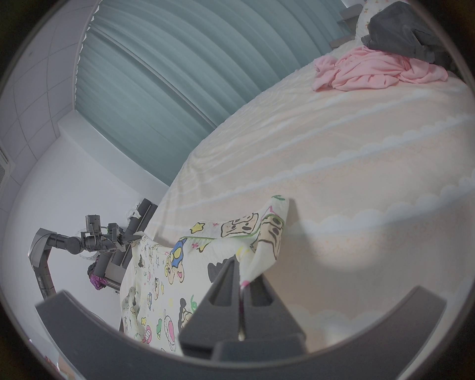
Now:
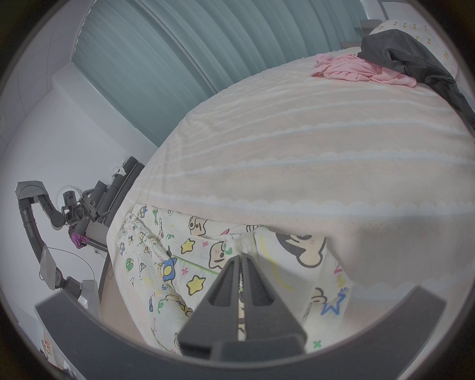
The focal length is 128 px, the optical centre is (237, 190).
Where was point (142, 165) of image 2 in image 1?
[156, 206]
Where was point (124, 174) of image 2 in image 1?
[139, 216]
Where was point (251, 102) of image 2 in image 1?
[244, 146]
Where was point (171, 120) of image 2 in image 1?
[178, 161]
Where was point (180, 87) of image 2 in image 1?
[180, 128]
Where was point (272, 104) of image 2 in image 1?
[269, 150]
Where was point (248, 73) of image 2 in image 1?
[243, 101]
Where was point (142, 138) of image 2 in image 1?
[153, 179]
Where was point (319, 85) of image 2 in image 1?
[333, 106]
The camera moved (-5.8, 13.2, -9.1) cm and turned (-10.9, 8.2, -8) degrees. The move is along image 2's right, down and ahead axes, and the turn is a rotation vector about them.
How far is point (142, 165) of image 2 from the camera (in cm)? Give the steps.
Same point in image 1: (156, 206)
Lens distortion: too large to triangulate
Estimated depth ≈ 191.0 cm
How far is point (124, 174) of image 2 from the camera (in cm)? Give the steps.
Same point in image 1: (139, 216)
Lens distortion: too large to triangulate
Estimated depth ≈ 165.1 cm
